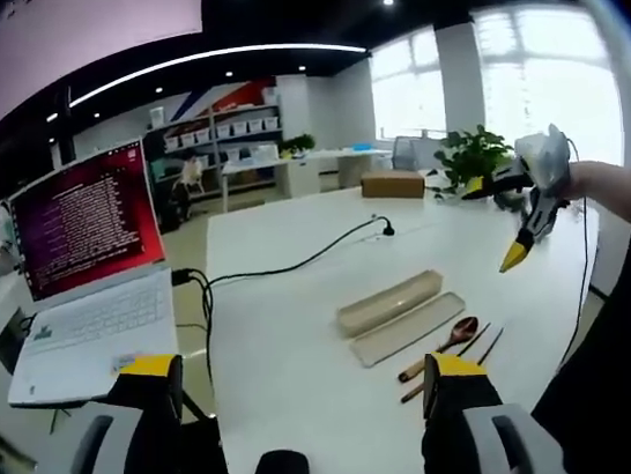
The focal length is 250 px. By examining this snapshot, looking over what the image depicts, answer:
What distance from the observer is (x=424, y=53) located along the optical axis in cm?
238.4

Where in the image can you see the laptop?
[89,278]

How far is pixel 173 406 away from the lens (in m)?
0.064

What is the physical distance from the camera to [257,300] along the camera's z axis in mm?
487

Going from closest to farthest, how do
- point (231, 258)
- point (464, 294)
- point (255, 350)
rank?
point (255, 350) < point (464, 294) < point (231, 258)

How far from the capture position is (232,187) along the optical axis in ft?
13.967

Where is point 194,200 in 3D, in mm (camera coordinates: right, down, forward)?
(-2247, -694, 4175)

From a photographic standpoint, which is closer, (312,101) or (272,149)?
(272,149)

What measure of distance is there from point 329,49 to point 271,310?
482.1 cm

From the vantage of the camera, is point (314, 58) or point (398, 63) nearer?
point (398, 63)

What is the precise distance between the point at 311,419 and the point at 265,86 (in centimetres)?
526.9

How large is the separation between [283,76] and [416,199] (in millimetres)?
4627

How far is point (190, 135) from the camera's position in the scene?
3.976 meters

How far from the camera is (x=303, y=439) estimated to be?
8.59 inches

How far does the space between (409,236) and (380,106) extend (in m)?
3.656

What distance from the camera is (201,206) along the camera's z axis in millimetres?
4101

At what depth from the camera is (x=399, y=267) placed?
1.745 ft

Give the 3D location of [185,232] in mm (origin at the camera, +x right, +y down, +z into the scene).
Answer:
(-1840, -71, 3149)
